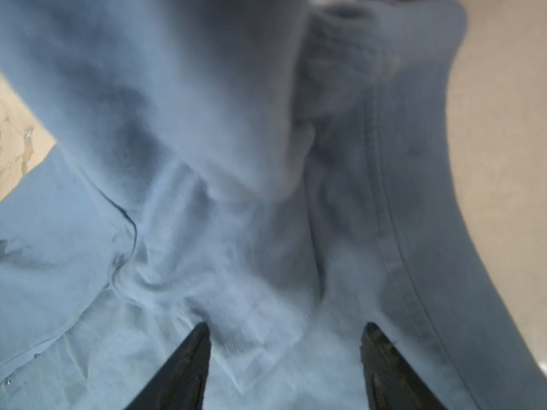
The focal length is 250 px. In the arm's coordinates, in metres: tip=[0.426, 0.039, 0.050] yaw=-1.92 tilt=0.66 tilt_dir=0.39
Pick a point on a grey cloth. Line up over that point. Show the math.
Grey cloth: at (48, 316)
Going straight down, the gripper lands at: (308, 316)
Gap right in the picture ≈ -0.228 m
Gap up in the picture ≈ -0.041 m
Picture right, in the arm's axes = (cos(yaw), sin(yaw)) = (cos(-1.92), sin(-1.92)) = (-0.342, -0.940)
Picture up, in the arm's axes = (-sin(yaw), cos(yaw)) = (0.940, -0.342)
Move = gap right × picture right + gap up × picture up = -0.228 × (-0.342, -0.940) + (-0.041) × (0.940, -0.342) = (0.039, 0.228) m
New position = tip + move = (0.426, 0.039) + (0.039, 0.228) = (0.465, 0.267) m
Distance to move = √(0.039² + 0.228²) = 0.231 m
Already lined up (within 0.02 m)? 0.231 ≥ 0.02, so no
